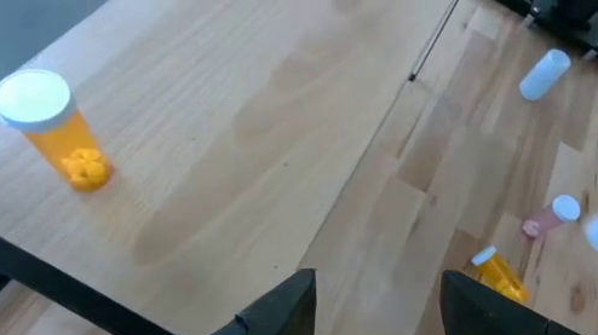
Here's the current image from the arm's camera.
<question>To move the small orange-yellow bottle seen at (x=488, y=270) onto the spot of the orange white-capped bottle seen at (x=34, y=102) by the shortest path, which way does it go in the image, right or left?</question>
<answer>Left.</answer>
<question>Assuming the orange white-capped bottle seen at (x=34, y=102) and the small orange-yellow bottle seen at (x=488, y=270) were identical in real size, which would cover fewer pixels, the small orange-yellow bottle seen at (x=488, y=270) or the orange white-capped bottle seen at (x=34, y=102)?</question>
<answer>The small orange-yellow bottle.</answer>
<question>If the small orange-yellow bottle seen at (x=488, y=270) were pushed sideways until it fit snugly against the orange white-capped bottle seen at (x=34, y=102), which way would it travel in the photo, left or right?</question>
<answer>Left.</answer>
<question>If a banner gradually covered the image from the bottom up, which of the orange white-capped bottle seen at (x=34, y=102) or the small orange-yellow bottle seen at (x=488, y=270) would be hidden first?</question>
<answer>The small orange-yellow bottle.</answer>
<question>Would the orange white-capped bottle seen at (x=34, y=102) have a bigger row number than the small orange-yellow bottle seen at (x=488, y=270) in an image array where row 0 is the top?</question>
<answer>No.</answer>
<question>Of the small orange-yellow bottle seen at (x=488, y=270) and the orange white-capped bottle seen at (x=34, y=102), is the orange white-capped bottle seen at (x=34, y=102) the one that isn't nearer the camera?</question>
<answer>No.</answer>
